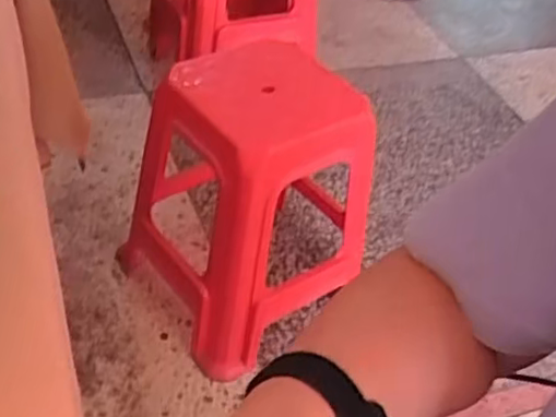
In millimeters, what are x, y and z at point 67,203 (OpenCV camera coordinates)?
(-486, -11, 1691)

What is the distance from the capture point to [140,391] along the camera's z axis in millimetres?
1338

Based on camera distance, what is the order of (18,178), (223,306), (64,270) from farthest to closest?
1. (64,270)
2. (223,306)
3. (18,178)

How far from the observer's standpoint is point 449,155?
2045 millimetres

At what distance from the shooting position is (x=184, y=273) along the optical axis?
1419 millimetres

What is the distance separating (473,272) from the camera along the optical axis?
391mm

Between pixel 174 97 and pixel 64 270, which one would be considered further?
pixel 64 270

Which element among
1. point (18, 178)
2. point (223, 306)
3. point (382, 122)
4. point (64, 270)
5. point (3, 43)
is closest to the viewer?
point (18, 178)

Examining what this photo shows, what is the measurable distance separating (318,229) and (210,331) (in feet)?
1.615

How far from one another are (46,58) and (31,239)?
56.4 cm

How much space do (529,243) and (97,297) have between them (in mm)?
1239

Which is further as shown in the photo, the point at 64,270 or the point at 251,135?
the point at 64,270

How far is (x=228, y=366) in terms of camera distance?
1.388 m

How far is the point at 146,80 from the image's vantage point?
2194 mm

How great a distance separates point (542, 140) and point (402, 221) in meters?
1.419

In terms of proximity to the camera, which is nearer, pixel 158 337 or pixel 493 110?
pixel 158 337

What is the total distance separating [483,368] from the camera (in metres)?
0.418

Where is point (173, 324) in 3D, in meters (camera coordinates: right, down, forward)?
(-0.206, 0.229, 1.445)

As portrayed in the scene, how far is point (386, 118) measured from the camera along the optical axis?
211.9 centimetres

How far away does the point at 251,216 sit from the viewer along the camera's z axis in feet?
4.003

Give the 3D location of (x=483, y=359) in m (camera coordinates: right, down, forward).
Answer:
(0.116, 0.086, 0.420)

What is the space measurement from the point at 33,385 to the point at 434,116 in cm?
182.7

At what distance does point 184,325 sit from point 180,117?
17.39 inches
